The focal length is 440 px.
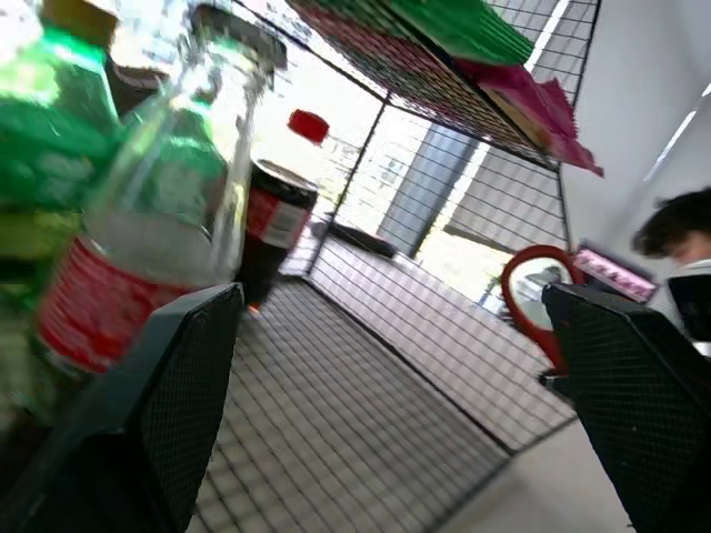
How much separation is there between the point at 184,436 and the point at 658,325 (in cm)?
8.0

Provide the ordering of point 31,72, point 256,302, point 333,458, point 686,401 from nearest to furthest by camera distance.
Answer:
point 686,401 → point 31,72 → point 333,458 → point 256,302

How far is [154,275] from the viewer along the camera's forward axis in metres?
0.149

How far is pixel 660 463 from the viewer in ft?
0.214

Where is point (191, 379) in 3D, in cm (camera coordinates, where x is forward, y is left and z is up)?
(7.3, 2.7, -1.9)

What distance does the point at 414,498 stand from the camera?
0.237 m

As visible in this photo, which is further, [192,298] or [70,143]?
[70,143]

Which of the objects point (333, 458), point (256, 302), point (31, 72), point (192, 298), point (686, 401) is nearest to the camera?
point (686, 401)

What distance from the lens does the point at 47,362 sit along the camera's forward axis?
6.14 inches

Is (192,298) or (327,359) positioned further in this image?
(327,359)

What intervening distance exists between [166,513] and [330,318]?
340mm

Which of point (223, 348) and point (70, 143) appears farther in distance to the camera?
point (70, 143)

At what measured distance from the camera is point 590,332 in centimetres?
8.4

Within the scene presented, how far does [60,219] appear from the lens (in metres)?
0.193

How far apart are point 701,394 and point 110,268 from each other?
155 millimetres

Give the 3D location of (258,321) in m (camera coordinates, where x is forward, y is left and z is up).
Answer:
(0.332, 0.073, -0.042)

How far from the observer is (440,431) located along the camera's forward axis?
314 millimetres

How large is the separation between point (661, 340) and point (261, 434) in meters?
0.200

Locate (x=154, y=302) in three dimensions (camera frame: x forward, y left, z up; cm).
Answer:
(15.0, 6.9, -1.2)

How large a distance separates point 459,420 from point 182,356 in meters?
0.312

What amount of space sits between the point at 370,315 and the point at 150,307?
312 millimetres

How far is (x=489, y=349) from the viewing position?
519 mm

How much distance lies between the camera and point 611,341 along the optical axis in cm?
7.7
